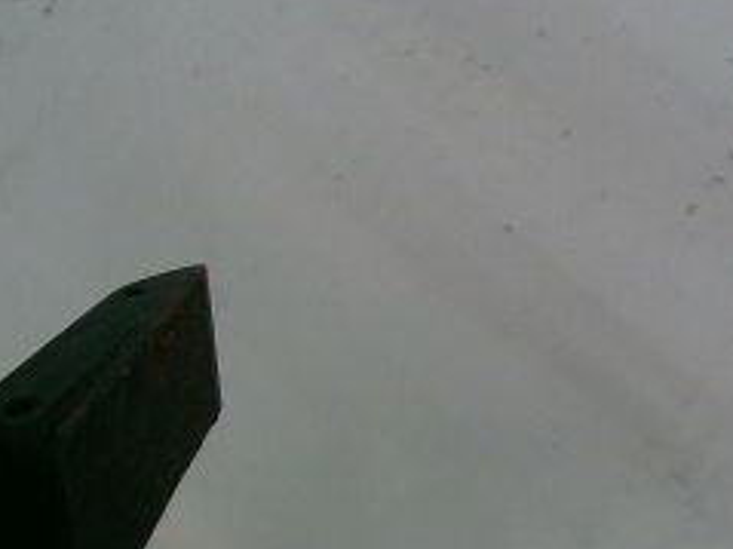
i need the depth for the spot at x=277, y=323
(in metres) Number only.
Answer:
0.259
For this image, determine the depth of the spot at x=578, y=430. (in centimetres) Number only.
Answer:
22.9
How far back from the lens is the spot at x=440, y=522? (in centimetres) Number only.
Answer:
23.9
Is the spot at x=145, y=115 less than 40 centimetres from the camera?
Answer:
yes
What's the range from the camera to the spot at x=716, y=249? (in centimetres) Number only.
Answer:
22.2
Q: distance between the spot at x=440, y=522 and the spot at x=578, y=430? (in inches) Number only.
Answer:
2.3
